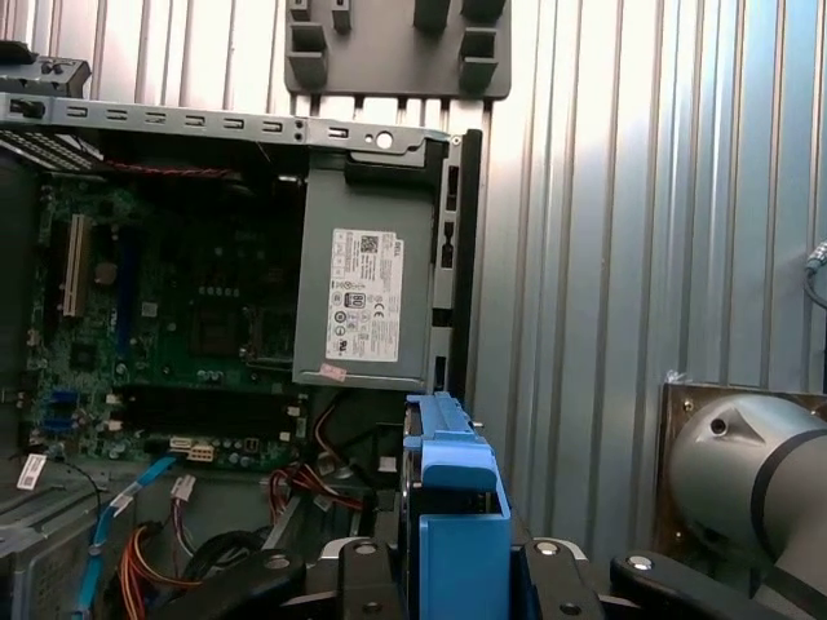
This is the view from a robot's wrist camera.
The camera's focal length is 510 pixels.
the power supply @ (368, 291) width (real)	8cm
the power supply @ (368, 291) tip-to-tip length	12cm
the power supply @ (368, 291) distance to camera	30cm
